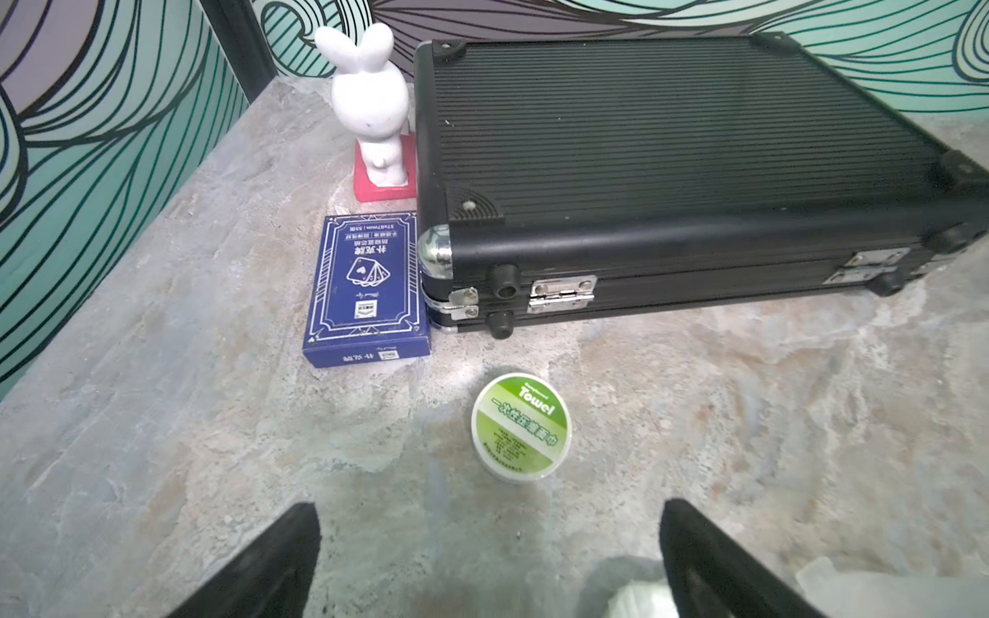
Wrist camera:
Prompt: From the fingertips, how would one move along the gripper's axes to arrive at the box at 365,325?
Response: left: 6.1 centimetres, up: 0.5 centimetres, forward: 9.0 centimetres

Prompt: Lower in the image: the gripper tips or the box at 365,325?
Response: the gripper tips

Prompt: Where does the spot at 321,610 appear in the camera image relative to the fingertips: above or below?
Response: below

